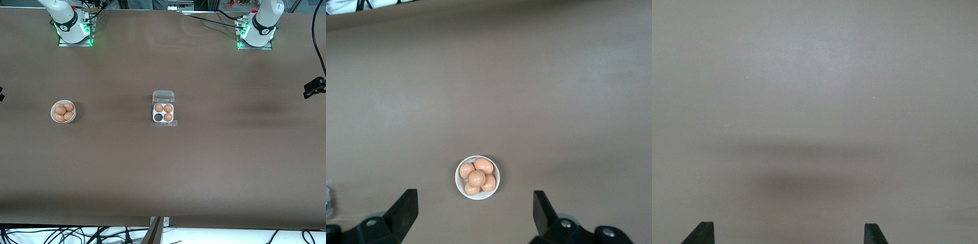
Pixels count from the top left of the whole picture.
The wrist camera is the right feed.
<question>From the camera, how far is pixel [712, 181]?</question>
<answer>22.4 inches</answer>
<question>Tell me the distance from the camera to pixel [720, 27].</question>
<answer>21.0 inches</answer>
<question>how far between pixel [720, 27] and pixel [825, 172]</question>
<answer>15.1 inches</answer>
<question>Report the depth value at pixel [945, 105].</question>
<answer>22.1 inches</answer>
<question>camera to pixel [865, 40] distance pls</question>
<answer>21.4 inches</answer>
<question>What's the distance to pixel [819, 141] from the camera position?</question>
<answer>22.2 inches</answer>
